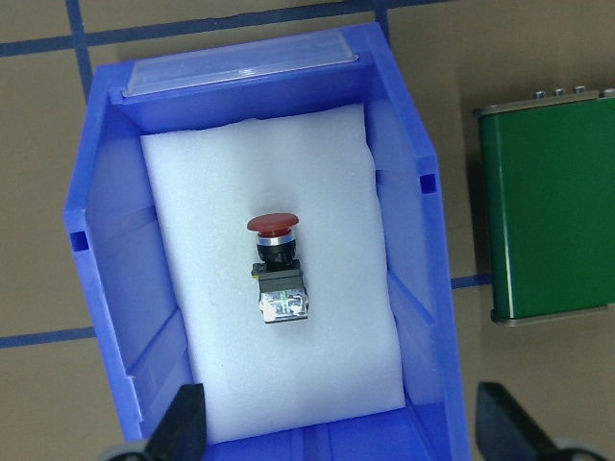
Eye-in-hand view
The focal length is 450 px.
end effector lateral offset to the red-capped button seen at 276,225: left 0.04 metres
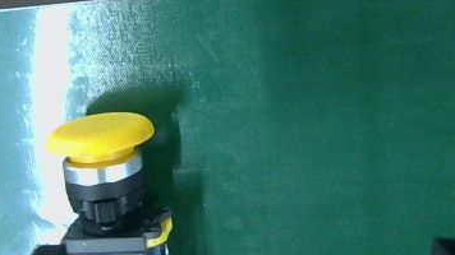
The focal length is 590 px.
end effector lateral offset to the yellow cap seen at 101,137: left 0.05 metres
